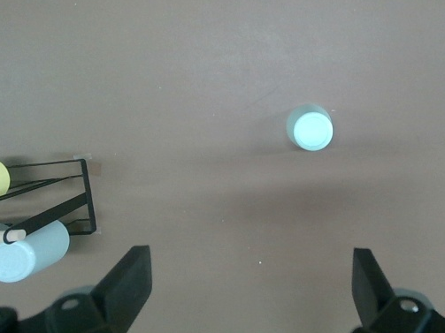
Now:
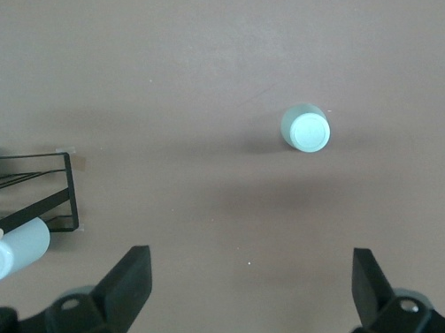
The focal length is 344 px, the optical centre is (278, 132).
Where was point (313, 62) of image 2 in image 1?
[315, 63]
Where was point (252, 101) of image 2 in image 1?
[257, 103]
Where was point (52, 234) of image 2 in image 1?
[72, 237]
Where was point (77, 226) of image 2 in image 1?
[94, 229]
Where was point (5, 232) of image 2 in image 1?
[27, 234]
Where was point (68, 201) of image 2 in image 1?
[86, 205]
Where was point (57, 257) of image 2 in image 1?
[77, 259]
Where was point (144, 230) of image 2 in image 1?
[158, 231]
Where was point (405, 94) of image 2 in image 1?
[408, 92]
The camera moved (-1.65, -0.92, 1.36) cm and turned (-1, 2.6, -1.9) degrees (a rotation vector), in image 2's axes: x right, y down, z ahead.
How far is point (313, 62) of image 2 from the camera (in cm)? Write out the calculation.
Match in image 1: (315, 63)
Lens distortion: small
Without the rotation = (315, 63) rotated by (1, -2.6, 1.9) degrees = (302, 58)
Disparity in x = 302 - 313 = -11 px
Pixels from centre = 302 - 278 = 24 px
Depth = (focal length × move right - pixels from centre × move ahead) / disparity = (344 × (-1.65) - 24 × 1.36) / (-11) = (-567.6 - 32.64) / (-11) = -600.24 / (-11) = 54.6 cm
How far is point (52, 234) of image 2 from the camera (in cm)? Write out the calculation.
Match in image 1: (72, 237)
Lens distortion: small
Without the rotation = (72, 237) rotated by (1, -2.6, 1.9) degrees = (48, 226)
Disparity in y = 226 - 234 = -8 px, too small to triangulate
Depth by eye ≈ 57.0 cm
